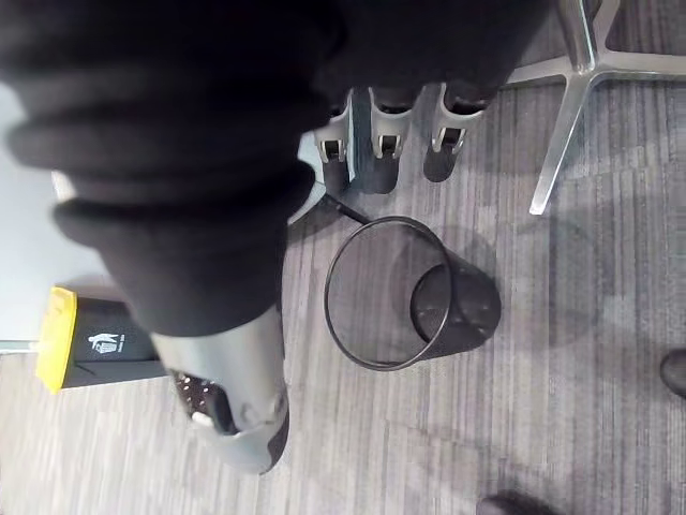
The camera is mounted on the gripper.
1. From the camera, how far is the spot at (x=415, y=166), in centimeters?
80.4cm from the camera.
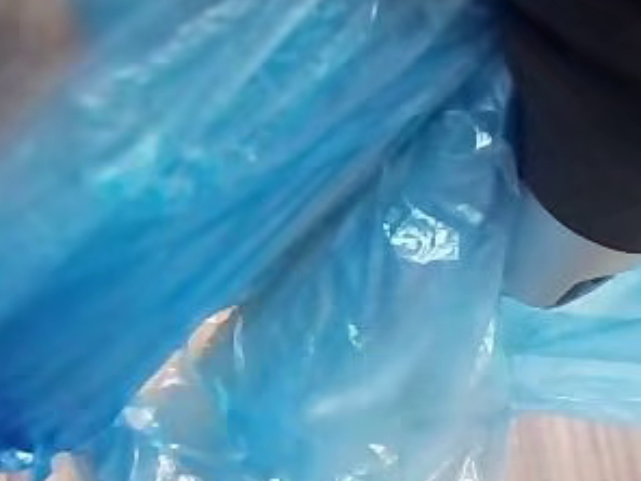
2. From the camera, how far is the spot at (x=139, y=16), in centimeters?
7.7cm from the camera.
